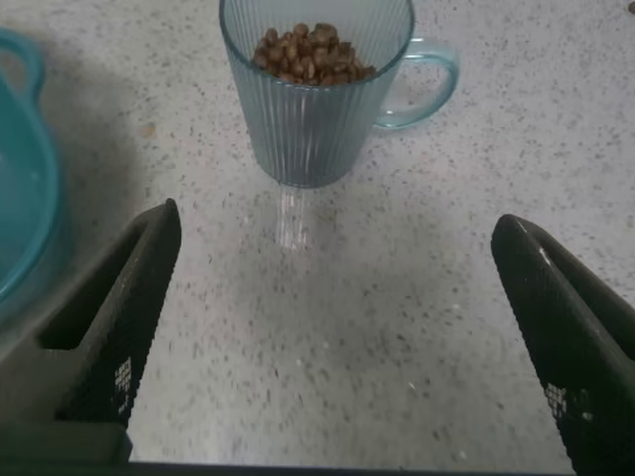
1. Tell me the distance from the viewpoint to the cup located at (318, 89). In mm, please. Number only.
174
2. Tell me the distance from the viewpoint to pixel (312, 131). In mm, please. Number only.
205
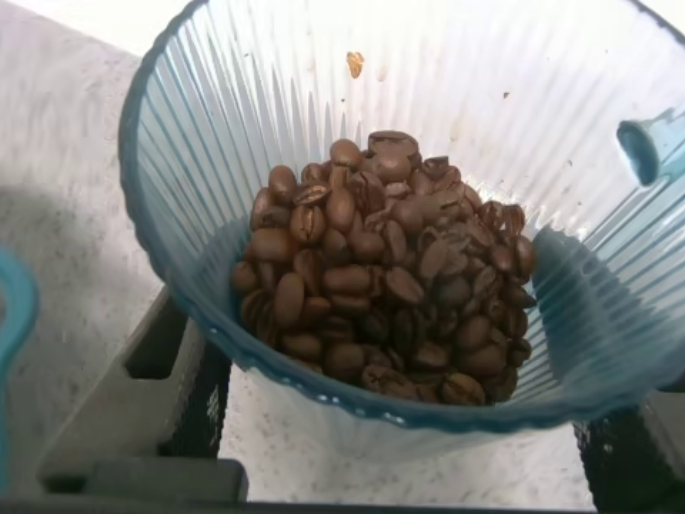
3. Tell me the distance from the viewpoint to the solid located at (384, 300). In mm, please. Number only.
107
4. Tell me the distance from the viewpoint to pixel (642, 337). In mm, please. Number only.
88
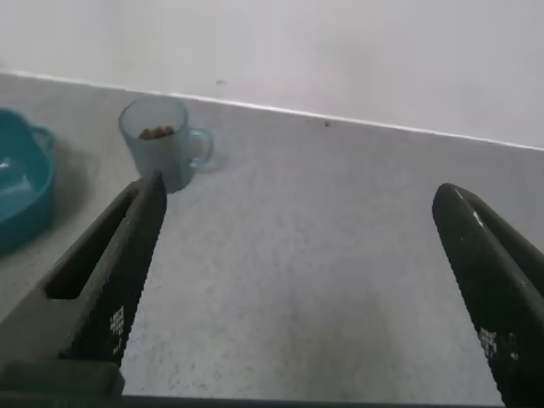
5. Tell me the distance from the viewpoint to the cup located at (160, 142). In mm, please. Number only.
436
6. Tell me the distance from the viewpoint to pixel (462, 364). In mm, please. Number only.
401
